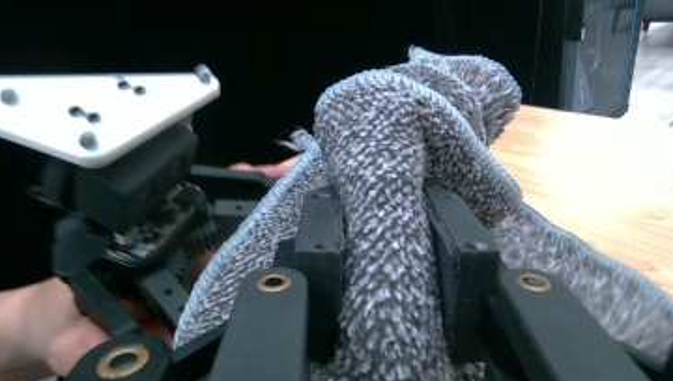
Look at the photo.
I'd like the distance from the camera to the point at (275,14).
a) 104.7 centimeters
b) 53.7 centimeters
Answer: a
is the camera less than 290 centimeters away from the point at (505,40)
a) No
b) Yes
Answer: b
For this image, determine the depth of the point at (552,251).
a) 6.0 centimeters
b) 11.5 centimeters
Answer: b
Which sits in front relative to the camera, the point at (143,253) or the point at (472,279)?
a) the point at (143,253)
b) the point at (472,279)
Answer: b
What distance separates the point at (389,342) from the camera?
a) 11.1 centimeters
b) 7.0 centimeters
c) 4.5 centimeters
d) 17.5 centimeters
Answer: b
